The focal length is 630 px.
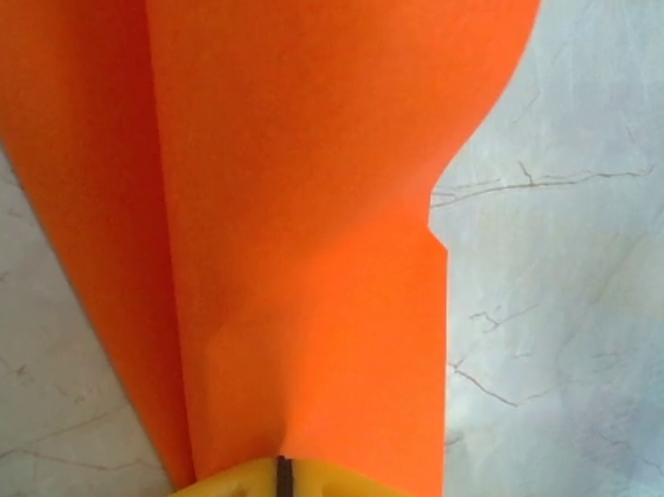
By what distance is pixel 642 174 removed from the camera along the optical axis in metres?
0.168

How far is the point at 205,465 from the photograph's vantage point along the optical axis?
0.269 feet

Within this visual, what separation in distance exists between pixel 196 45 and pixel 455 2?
0.046 meters

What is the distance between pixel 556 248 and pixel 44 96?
11.5 centimetres

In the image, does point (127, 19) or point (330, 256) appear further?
point (330, 256)

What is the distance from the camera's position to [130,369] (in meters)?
0.073

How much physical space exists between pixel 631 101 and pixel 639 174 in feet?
0.071

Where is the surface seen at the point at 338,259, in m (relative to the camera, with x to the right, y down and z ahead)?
(0.001, 0.002, 0.093)

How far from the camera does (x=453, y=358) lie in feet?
0.403

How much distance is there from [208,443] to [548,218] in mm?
89

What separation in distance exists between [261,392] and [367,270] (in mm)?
25

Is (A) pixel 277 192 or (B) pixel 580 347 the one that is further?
(B) pixel 580 347

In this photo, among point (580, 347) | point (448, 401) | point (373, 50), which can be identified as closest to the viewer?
point (373, 50)

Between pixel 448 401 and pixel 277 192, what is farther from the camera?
pixel 448 401

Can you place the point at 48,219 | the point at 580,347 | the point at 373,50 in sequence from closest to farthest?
the point at 48,219 → the point at 373,50 → the point at 580,347

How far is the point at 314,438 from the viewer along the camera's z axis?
0.097 metres

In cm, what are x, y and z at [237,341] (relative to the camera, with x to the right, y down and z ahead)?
(-1.3, 1.2, 8.3)

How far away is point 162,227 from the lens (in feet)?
0.236

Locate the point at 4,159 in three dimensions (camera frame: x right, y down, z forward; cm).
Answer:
(-3.2, -0.9, 5.8)

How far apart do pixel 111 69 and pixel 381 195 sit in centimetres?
4.5

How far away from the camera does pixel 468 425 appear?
132mm

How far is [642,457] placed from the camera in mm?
220

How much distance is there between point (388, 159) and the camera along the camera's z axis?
95mm
